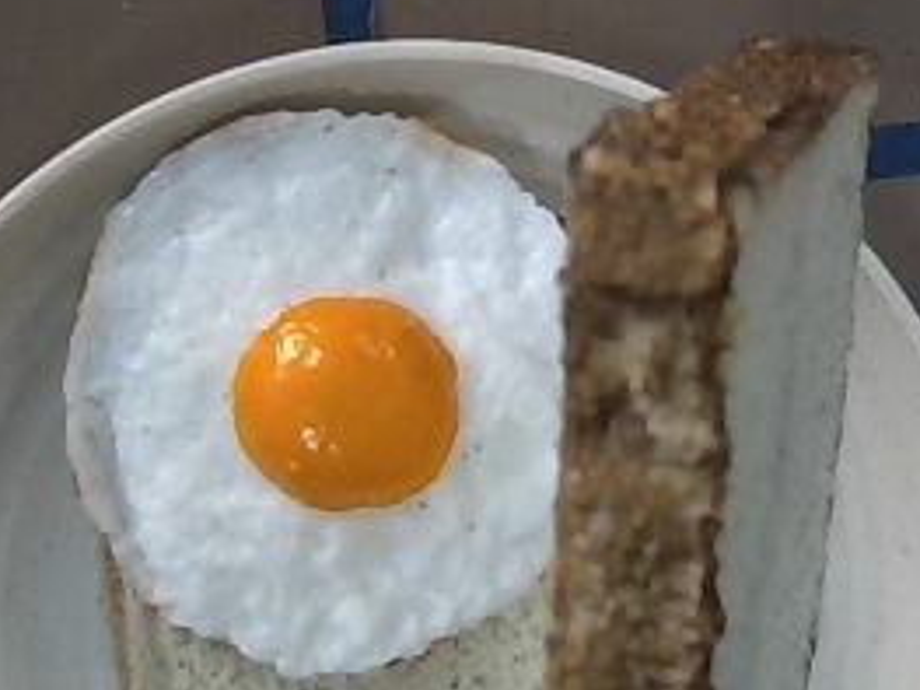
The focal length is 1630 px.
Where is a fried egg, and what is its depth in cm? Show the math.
Pixel: (313, 352)
Edge pixels: (314, 113), (314, 674)
Span in pixels = 674 - 113 = 561 px
Actual span ≈ 9.0 cm
Depth = focal length × actual span / span in pixels = 1630 × 9.0 / 561 = 26.1 cm
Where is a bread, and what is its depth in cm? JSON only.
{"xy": [718, 194], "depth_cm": 15.7}
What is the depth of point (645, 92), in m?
0.265
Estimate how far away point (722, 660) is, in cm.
16.5
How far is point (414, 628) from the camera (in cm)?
26.6
